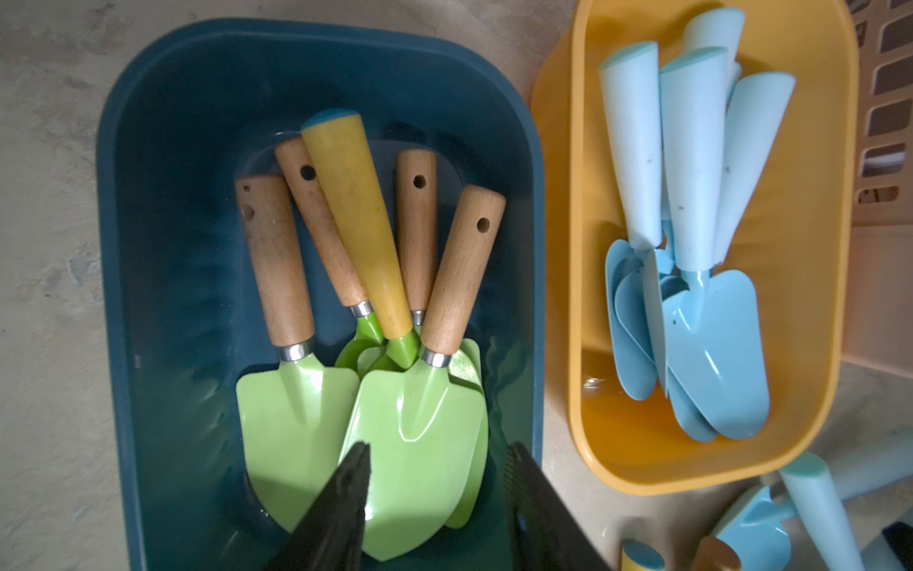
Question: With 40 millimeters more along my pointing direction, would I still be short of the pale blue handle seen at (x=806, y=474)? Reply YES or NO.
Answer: YES

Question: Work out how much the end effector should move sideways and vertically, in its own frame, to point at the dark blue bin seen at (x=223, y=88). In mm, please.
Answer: The in-plane displacement from the gripper axis to the dark blue bin seen at (x=223, y=88) amounts to 90 millimeters to the left and 94 millimeters up.

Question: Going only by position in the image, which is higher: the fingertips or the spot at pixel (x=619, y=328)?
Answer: In the image, the spot at pixel (x=619, y=328) appears higher than the fingertips.

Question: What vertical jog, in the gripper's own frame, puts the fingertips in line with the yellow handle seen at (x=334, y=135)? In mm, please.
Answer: For the arm to point straight at the yellow handle seen at (x=334, y=135), its up/down shift in the gripper frame is 78 millimeters up.

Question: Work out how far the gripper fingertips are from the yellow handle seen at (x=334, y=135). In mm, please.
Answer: About 116 millimeters from the yellow handle seen at (x=334, y=135).

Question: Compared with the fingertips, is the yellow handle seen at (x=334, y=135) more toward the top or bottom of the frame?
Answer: The yellow handle seen at (x=334, y=135) is nearer the top of the frame than the fingertips.

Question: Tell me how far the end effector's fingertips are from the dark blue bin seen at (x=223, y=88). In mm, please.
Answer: The dark blue bin is 156 millimeters away.

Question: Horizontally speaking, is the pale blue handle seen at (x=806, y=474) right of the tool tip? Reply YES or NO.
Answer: YES

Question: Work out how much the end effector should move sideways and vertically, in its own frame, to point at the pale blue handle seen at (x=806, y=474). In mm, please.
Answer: The in-plane displacement from the gripper axis to the pale blue handle seen at (x=806, y=474) amounts to 243 millimeters to the right and 119 millimeters down.

